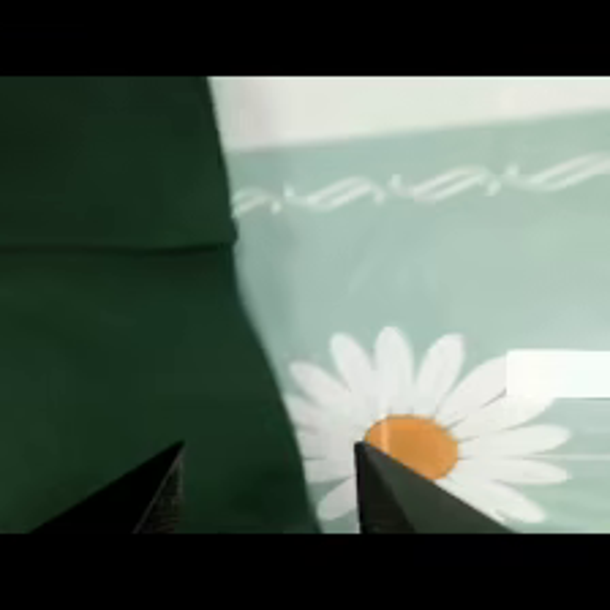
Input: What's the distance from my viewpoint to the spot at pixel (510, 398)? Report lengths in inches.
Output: 9.5 in
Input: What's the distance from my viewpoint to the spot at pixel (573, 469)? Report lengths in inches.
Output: 9.8 in
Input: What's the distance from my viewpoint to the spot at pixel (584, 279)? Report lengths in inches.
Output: 8.5 in
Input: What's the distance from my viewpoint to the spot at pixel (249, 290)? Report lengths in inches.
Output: 9.6 in
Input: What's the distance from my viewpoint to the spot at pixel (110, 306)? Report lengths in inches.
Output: 10.1 in
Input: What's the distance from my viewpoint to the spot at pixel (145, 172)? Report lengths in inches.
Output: 8.9 in
